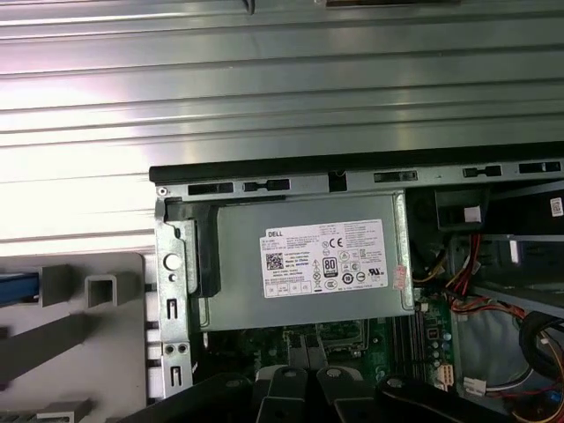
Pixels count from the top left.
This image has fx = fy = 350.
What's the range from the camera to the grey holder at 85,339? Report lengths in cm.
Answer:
About 35.7cm from the camera.
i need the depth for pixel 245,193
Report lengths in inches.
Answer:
8.2in or so.
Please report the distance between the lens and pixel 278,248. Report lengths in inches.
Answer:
8.5in from the camera.
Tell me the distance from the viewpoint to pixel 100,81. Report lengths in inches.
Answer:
Its depth is about 14.9in.
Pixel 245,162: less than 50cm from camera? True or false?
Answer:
True.
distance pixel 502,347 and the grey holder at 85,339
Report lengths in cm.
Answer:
That's roughly 44.1cm.
